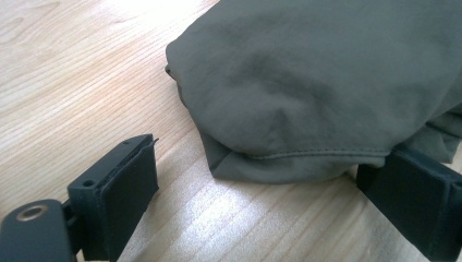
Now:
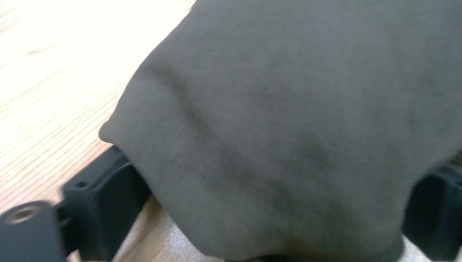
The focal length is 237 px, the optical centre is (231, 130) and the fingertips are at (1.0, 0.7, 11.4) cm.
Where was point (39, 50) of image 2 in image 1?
[123, 20]
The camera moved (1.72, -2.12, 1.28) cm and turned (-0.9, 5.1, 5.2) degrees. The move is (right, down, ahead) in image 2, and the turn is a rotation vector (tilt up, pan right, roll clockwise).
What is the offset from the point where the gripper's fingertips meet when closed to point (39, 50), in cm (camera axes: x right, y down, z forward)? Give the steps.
Same point in image 1: (123, 20)
Lens distortion: small
Without the rotation = (123, 20) rotated by (0.9, -5.1, -5.2) degrees = (85, 22)
Parallax in x = 85 - 39 = 46 px
Pixels from centre = 85 - 231 = -146 px
Depth = (focal length · move right - pixels from centre · move ahead) / parallax = (237 · 1.72 - (-146) · 1.28) / 46 = (407.64 - (-186.88)) / 46 = 594.52 / 46 = 12.9 cm
Right of the camera ≈ -10.6 cm
Down from the camera ≈ -4.4 cm
Offset = (right, down, depth) - fingertips = (-10.6, -4.4, 12.9) - (1.0, 0.7, 11.4) = (-11.6, -5.1, 1.5) cm
If I closed now, would that point be between the fingertips? no
